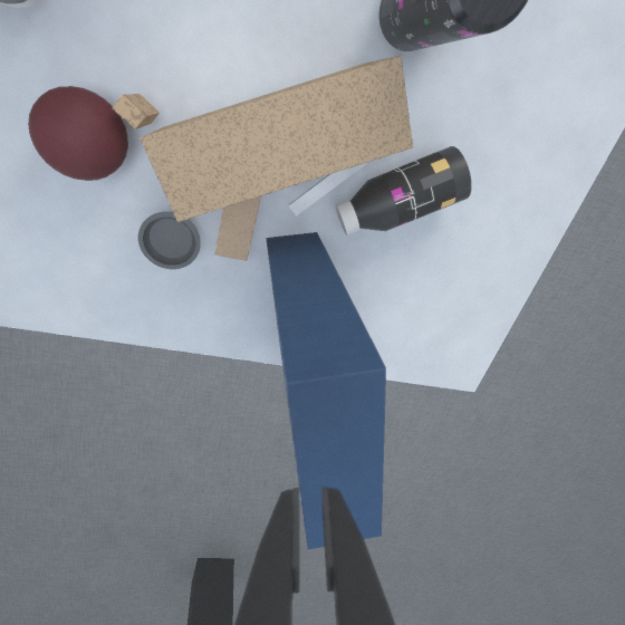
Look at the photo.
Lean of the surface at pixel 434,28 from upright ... 0°
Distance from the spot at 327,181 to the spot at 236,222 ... 10 cm
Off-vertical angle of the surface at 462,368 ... 90°
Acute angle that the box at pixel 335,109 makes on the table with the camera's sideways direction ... 15°
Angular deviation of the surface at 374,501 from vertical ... 90°
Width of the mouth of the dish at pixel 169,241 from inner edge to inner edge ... 5 cm
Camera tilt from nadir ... 30°
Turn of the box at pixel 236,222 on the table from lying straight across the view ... 74°
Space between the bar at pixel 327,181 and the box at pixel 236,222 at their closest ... 3 cm
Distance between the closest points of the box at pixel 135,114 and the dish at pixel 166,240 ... 7 cm
